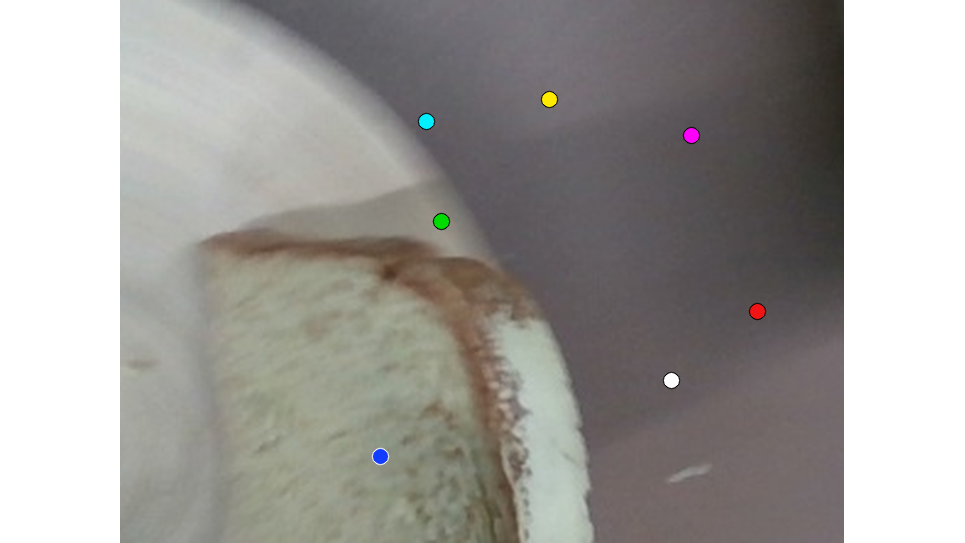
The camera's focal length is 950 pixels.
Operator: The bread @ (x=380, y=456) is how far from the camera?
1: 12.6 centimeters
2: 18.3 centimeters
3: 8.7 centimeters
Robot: 2
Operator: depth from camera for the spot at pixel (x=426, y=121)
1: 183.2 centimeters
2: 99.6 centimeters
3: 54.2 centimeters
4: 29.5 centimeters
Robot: 4
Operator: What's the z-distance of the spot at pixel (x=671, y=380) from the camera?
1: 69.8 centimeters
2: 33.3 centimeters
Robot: 2
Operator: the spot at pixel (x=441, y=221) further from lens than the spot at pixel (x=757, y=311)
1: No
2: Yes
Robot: 1
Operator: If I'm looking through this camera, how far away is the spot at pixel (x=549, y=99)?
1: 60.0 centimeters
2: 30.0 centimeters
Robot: 2
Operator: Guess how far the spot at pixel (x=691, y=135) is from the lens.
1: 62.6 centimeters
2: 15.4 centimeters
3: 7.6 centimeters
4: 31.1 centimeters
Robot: 4
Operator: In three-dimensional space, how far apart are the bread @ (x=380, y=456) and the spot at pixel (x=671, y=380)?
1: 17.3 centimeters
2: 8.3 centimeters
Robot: 1
